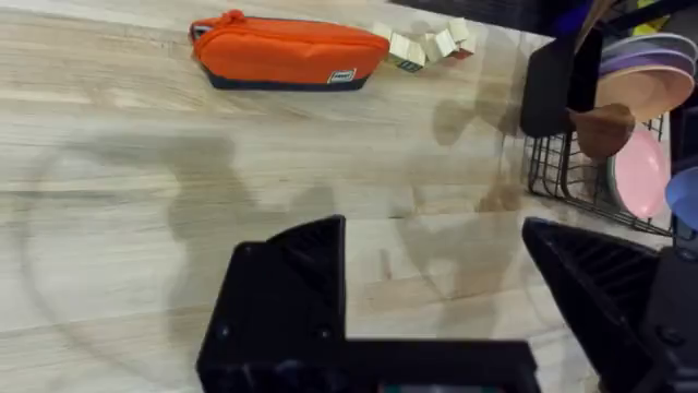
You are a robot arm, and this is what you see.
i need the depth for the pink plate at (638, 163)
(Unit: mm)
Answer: approx. 802 mm
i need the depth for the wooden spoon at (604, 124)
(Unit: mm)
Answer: approx. 477 mm
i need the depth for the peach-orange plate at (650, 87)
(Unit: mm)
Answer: approx. 679 mm
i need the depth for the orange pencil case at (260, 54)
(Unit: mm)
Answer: approx. 426 mm
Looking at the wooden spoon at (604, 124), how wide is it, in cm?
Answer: approx. 6.4 cm
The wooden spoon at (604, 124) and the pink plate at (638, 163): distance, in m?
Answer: approx. 0.429 m
